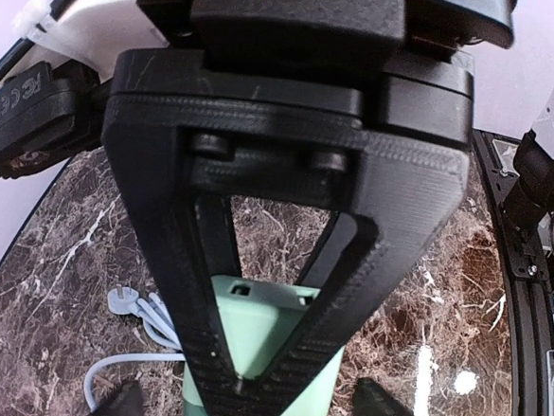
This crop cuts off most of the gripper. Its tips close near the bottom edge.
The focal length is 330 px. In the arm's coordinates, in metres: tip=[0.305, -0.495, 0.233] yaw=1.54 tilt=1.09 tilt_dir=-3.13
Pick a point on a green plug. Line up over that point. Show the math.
Green plug: pixel (266, 325)
Where the gripper would land: (251, 398)
Error right in the picture ≈ 0.007 m
Error up in the picture ≈ 0.013 m
Picture right, in the arm's axes = (cos(yaw), sin(yaw)) = (cos(1.54), sin(1.54)) = (0.031, 1.000)
Picture up, in the arm's axes = (-sin(yaw), cos(yaw)) = (-1.000, 0.031)
Move = error right · picture right + error up · picture up = 0.007 · (0.031, 1.000) + 0.013 · (-1.000, 0.031) = (-0.013, 0.007) m
Goal = tip + move = (0.305, -0.495) + (-0.013, 0.007) = (0.292, -0.488) m
Distance to move = √((-0.013)² + 0.007²) = 0.015 m
Lined up already (within 0.02 m)? 0.015 < 0.02, so yes
